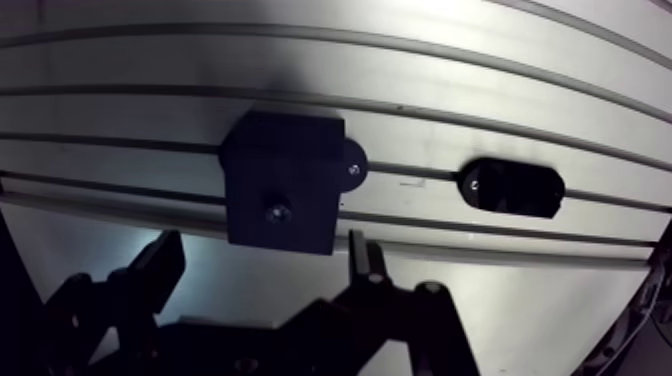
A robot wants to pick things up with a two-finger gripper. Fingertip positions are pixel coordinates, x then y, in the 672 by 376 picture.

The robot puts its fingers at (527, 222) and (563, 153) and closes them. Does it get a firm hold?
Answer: Yes

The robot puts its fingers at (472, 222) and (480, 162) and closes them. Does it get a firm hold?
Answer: No

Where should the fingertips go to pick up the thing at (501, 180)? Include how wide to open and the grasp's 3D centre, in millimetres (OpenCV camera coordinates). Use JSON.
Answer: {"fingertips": [[511, 217], [521, 152]], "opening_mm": 65, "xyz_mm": [157, -10, 300]}

